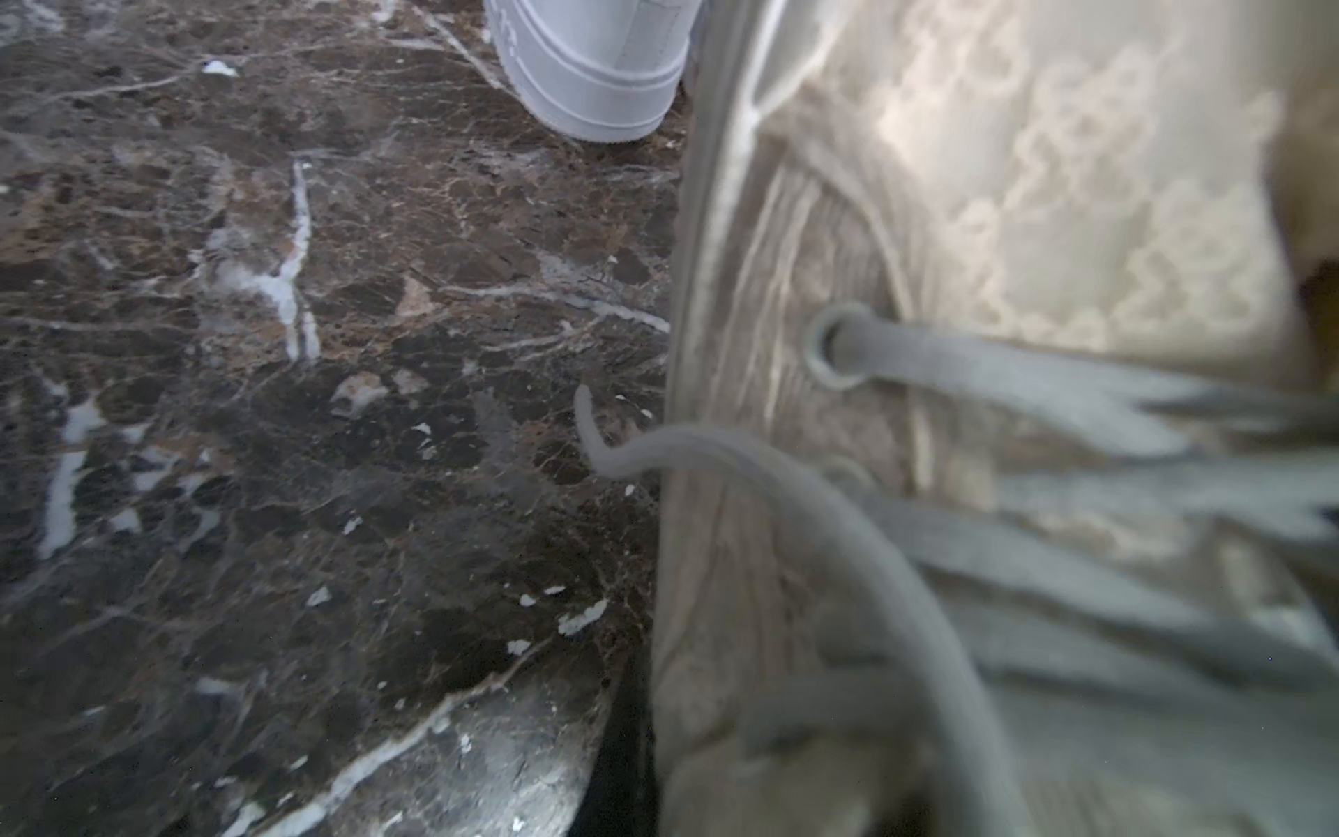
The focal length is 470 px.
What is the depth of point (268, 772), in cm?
12.6
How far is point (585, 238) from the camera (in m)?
0.196
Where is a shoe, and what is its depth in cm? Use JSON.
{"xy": [593, 56], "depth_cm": 17.5}
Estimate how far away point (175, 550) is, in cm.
13.0
